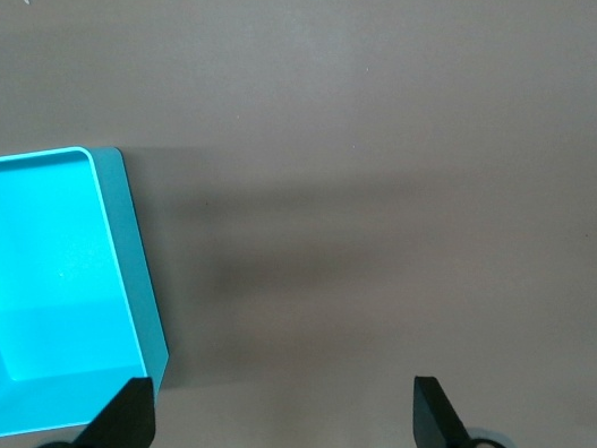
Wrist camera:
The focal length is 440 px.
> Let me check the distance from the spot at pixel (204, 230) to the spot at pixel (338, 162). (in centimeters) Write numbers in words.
Nineteen centimetres
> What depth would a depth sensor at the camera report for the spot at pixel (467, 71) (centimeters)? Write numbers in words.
Fifty-two centimetres
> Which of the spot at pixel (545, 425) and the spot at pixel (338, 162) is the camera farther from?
The spot at pixel (545, 425)
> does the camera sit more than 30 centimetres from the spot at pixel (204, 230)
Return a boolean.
True
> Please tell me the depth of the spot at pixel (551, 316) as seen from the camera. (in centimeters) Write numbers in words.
Sixty-one centimetres
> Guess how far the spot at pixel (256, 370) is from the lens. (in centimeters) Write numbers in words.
Sixty-three centimetres
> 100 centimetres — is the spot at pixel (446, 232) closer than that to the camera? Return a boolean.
True
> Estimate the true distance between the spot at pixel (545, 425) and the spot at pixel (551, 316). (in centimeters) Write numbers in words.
Nineteen centimetres
